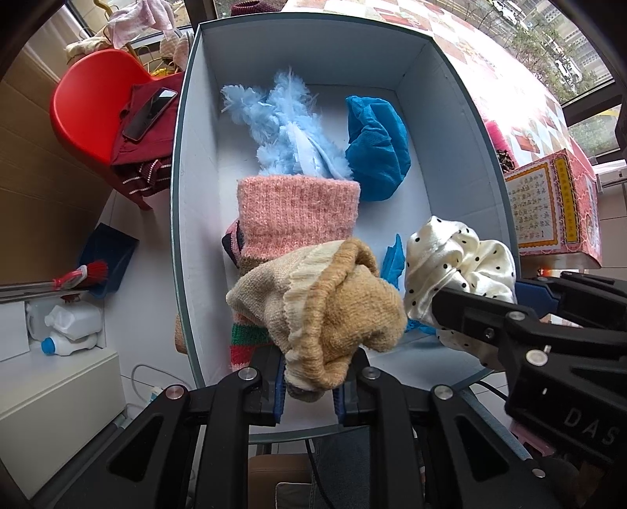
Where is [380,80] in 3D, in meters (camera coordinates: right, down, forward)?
(0.081, -0.208, 0.199)

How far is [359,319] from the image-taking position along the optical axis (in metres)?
0.07

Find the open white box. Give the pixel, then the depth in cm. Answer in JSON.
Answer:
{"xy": [183, 165], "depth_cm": 10.5}

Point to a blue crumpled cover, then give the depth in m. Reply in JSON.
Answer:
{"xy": [376, 148], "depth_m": 0.148}

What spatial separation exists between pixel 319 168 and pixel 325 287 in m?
0.11

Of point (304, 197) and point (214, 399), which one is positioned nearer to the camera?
point (214, 399)

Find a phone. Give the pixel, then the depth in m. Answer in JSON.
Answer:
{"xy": [151, 114], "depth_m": 0.408}

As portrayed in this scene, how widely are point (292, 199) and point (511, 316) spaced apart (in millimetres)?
117

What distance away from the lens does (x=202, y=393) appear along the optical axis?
7.2 cm

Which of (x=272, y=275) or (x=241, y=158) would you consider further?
(x=241, y=158)

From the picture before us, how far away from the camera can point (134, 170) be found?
0.41 metres

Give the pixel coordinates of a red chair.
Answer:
(86, 102)

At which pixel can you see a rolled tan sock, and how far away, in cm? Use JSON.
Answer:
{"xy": [325, 309], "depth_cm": 7.3}

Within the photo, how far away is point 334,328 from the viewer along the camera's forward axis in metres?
0.07

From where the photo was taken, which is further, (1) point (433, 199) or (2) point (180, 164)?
(1) point (433, 199)

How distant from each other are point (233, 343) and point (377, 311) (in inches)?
3.98

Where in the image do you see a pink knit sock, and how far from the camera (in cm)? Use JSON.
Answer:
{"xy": [297, 211], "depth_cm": 12.8}

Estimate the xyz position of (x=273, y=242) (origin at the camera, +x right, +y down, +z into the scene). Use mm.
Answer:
(-18, -13, 127)

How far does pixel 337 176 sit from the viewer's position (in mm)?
159

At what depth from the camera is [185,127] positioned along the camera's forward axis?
0.10 meters

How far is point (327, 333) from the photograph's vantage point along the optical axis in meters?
0.07

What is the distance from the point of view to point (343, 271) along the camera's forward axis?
8.1 cm

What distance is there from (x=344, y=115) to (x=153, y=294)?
2.610 feet
